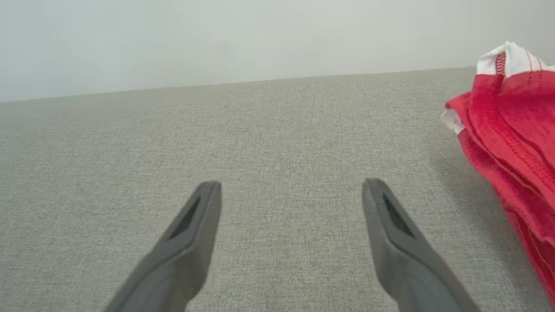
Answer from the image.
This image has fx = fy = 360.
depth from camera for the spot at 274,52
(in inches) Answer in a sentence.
The image puts the spot at 274,52 at a depth of 24.5 inches.
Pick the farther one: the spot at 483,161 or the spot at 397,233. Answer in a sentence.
Ranking the spot at 483,161 and the spot at 397,233 by depth, the farther comes out as the spot at 483,161.
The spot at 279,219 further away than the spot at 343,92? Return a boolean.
false
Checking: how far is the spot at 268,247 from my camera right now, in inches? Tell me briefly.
The spot at 268,247 is at a depth of 8.8 inches.
